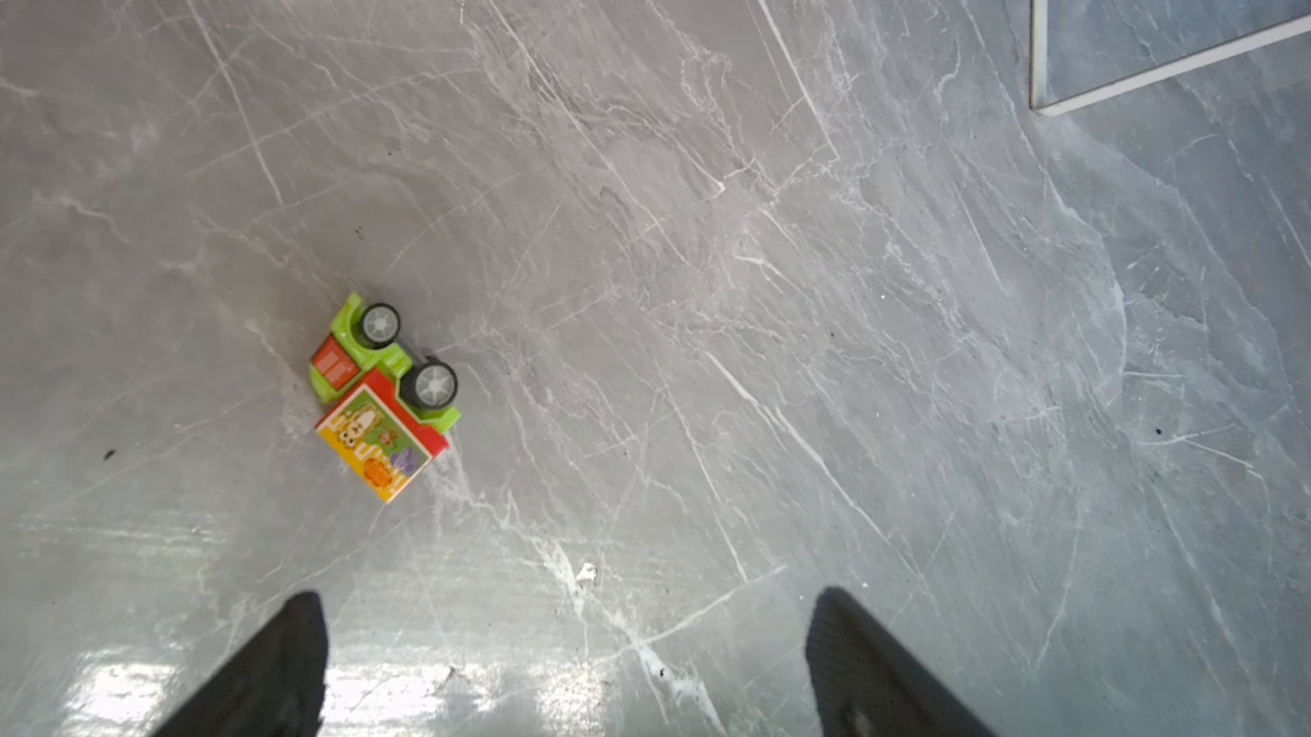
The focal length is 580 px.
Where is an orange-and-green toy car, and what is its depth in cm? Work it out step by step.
Pixel: (390, 395)
Edges: (325, 339), (437, 455)
Apparent size = sqrt((437 - 325)^2 + (455 - 339)^2) = 161 px
True size: about 4.4 cm
Depth = focal length * true size / apparent size = 580 * 4.4 / 161 = 15.9 cm
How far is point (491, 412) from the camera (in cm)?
20.2
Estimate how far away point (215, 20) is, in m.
0.18
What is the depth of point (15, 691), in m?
0.15
